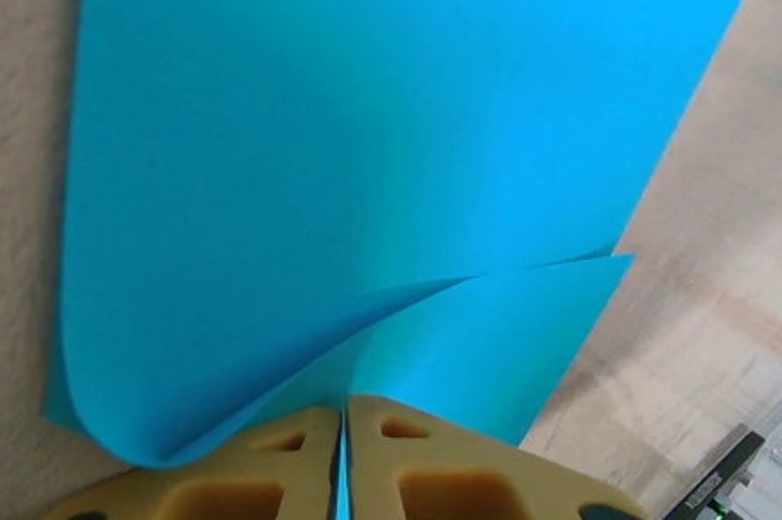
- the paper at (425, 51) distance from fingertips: 2.1 in
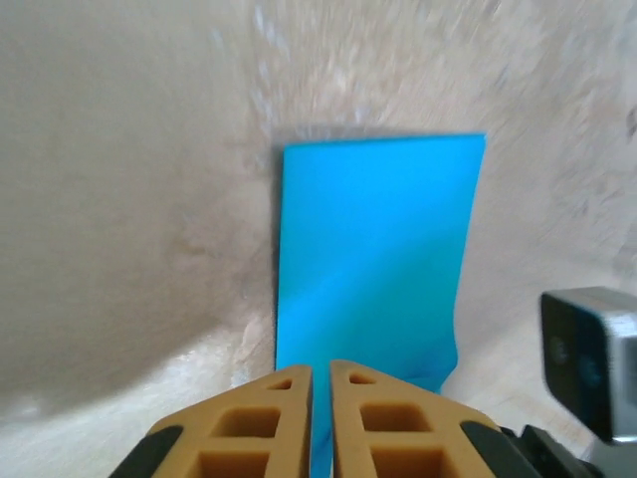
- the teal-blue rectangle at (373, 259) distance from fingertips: 1.9 in
